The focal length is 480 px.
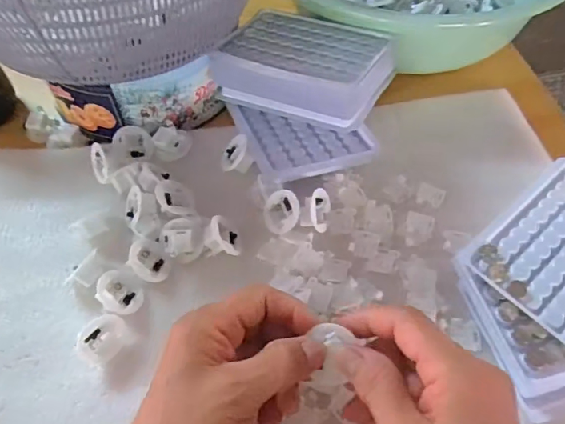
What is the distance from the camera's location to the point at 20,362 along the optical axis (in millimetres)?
317

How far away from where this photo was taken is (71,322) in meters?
0.335

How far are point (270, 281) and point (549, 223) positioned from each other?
0.645 feet

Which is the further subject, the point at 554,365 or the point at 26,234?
the point at 26,234

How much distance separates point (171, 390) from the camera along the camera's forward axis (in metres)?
0.232

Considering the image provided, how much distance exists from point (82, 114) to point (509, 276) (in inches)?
14.26

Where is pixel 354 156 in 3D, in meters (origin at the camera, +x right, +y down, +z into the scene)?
(0.057, -0.044, 0.381)

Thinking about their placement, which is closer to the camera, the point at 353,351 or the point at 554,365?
the point at 353,351

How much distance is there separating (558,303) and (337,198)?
165mm

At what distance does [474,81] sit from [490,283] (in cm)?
25.8

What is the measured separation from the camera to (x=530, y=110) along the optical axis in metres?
0.447

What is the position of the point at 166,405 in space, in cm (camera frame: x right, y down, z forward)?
(-5.5, 9.2, 23.0)

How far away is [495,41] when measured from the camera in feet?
1.548

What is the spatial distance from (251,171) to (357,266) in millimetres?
117

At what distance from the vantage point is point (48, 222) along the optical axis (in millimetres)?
378

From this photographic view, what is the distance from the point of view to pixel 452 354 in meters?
0.223

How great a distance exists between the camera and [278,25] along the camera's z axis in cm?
42.5

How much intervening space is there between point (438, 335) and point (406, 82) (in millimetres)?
337

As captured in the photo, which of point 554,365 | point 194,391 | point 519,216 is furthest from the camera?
point 519,216

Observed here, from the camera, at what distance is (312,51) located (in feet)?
1.275

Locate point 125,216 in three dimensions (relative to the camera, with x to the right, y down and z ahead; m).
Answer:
(-0.122, 0.003, 0.375)

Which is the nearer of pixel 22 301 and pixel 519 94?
pixel 22 301

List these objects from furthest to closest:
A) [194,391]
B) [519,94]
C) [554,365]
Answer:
1. [519,94]
2. [554,365]
3. [194,391]
